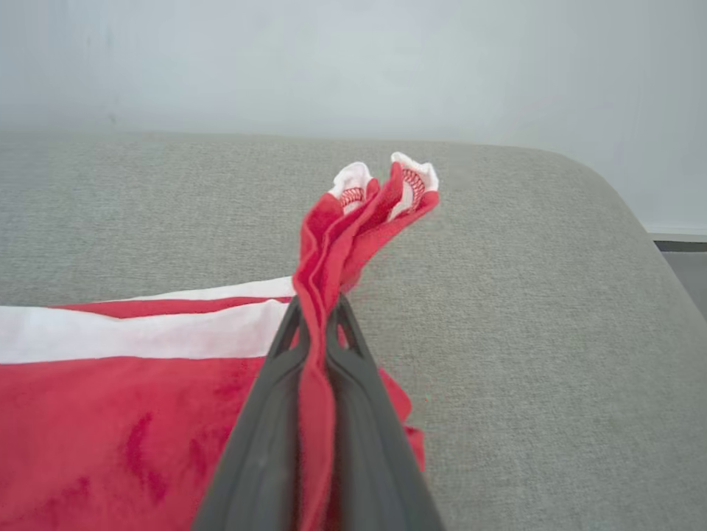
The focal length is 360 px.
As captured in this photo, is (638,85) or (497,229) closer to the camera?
(497,229)

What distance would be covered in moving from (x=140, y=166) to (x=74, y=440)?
20.0cm

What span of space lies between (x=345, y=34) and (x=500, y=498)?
44.2cm

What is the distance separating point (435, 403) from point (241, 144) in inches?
9.97

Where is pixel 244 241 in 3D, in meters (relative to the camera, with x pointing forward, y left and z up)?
(0.229, 0.069, 0.015)

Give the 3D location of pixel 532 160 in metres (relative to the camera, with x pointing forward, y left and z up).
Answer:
(0.346, -0.164, 0.096)

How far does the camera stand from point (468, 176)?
0.309 m

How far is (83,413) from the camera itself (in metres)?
0.153

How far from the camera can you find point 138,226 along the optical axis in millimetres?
227

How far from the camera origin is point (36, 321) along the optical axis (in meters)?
0.174

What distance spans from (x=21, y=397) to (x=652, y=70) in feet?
2.243

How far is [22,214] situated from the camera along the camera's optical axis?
0.222m

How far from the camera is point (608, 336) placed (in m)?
0.229

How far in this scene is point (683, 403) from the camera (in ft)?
0.692

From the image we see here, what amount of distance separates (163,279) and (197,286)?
0.069ft

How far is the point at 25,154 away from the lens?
0.262 metres

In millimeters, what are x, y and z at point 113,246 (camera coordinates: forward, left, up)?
(214, 149, 12)

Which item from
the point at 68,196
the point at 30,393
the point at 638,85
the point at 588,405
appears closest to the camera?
the point at 30,393

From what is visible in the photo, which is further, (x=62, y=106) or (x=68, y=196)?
(x=62, y=106)

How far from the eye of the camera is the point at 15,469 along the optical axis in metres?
0.136

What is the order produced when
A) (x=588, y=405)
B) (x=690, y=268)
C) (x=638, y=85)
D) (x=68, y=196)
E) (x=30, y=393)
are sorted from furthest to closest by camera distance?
(x=690, y=268) → (x=638, y=85) → (x=68, y=196) → (x=588, y=405) → (x=30, y=393)

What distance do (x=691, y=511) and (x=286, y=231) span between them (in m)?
0.271
